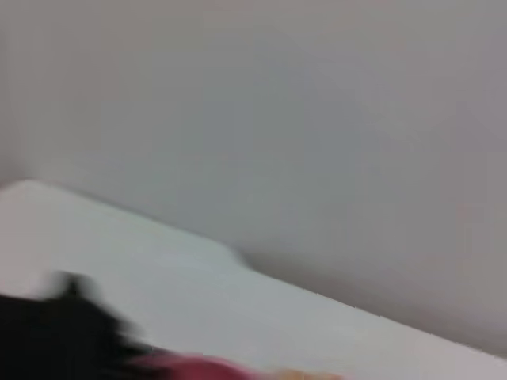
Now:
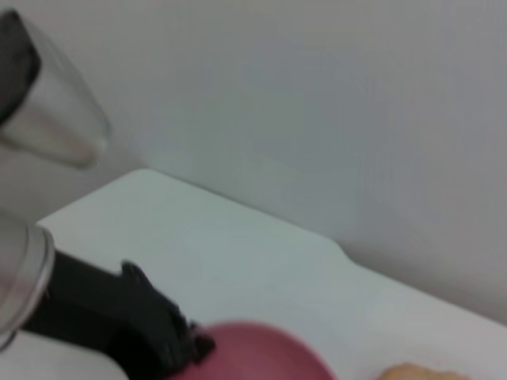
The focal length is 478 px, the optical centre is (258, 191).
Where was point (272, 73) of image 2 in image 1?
[114, 65]
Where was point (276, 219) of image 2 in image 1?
[142, 224]
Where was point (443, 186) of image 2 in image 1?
[297, 178]
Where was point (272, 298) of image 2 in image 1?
[132, 312]
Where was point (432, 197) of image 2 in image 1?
[289, 189]
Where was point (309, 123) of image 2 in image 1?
[161, 119]
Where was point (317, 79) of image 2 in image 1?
[161, 71]
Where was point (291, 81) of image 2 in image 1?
[136, 74]
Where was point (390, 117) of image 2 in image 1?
[240, 109]
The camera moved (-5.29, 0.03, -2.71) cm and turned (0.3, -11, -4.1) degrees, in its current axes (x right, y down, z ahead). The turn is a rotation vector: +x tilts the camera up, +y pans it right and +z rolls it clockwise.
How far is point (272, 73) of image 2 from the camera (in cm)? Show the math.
Match in image 1: (114, 65)
Lens distortion: small
Without the rotation = (114, 65) rotated by (-0.3, 11, 4.1) degrees = (219, 66)
Parallax in x = 219 - 272 = -53 px
Pixels from centre = 219 - 258 = -39 px
Depth = (focal length * move right - pixels from centre * move ahead) / parallax = (478 * (-5.29) - (-39) * (-2.71)) / (-53) = (-2528.62 - 105.69) / (-53) = -2634.31 / (-53) = 49.7 cm
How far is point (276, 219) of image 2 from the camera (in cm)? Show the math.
Match in image 1: (142, 224)
Lens distortion: small
Without the rotation = (142, 224) rotated by (-0.3, 11, 4.1) degrees = (234, 221)
Parallax in x = 234 - 276 = -42 px
Pixels from centre = 234 - 258 = -24 px
Depth = (focal length * move right - pixels from centre * move ahead) / parallax = (478 * (-5.29) - (-24) * (-2.71)) / (-42) = (-2528.62 - 65.04) / (-42) = -2593.66 / (-42) = 61.8 cm
